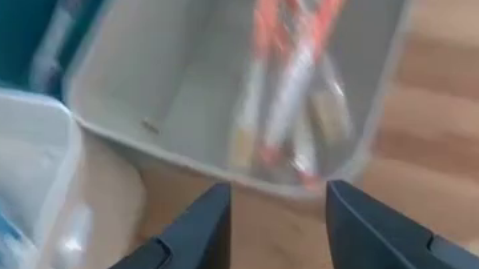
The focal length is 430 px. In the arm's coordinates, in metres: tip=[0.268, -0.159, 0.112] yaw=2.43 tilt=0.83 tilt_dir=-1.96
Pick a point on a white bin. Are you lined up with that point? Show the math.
White bin: pixel (157, 73)
Going straight down, the gripper lands at: (345, 253)
Error right in the picture ≈ -0.097 m
Error up in the picture ≈ 0.101 m
Picture right, in the arm's axes = (cos(yaw), sin(yaw)) = (cos(2.43), sin(2.43)) = (-0.757, 0.653)
Picture up, in the arm's axes = (-sin(yaw), cos(yaw)) = (-0.653, -0.757)
Move = error right × picture right + error up × picture up = -0.097 × (-0.757, 0.653) + 0.101 × (-0.653, -0.757) = (0.007, -0.140) m
Target = tip + move = (0.268, -0.159) + (0.007, -0.140) = (0.275, -0.299) m
Distance to move = √(0.007² + (-0.140)²) = 0.140 m
Lined up (within 0.02 m)? 0.140 ≥ 0.02, so no
